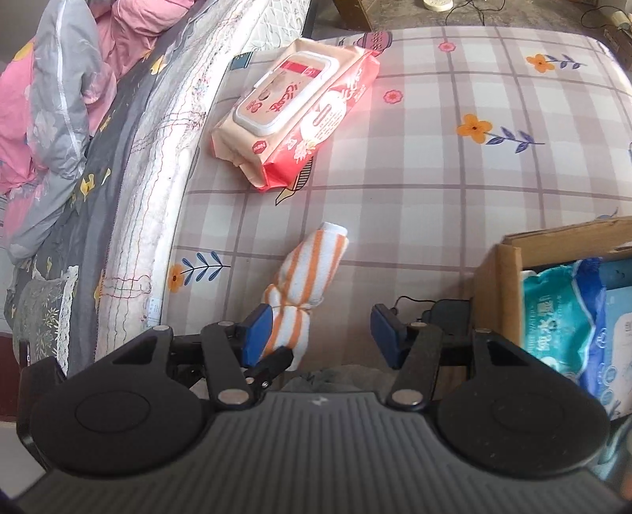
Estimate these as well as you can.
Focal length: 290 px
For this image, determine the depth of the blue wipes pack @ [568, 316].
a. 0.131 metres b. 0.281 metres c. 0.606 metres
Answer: a. 0.131 metres
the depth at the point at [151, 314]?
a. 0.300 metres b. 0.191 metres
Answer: a. 0.300 metres
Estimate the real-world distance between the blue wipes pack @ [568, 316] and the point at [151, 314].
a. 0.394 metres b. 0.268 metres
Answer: a. 0.394 metres
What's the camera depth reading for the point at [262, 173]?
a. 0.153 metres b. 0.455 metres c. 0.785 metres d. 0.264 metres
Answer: d. 0.264 metres
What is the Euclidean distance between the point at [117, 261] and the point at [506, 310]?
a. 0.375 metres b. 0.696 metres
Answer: a. 0.375 metres
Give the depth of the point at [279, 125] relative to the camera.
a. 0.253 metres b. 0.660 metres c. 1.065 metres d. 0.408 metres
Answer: a. 0.253 metres
